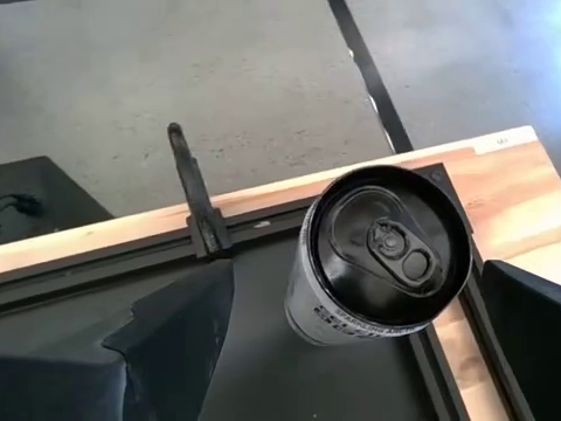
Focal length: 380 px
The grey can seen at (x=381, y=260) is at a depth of 4.6 inches.
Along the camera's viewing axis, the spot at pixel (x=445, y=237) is 4.8 inches out.
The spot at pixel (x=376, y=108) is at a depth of 51.7 inches.
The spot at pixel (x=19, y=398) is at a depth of 1.7 inches.
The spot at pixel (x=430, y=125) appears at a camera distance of 50.9 inches.
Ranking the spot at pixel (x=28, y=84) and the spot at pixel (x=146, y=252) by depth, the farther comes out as the spot at pixel (x=28, y=84).
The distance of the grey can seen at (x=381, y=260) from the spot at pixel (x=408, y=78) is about 55.5 inches.
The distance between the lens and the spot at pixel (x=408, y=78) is 53.5 inches.
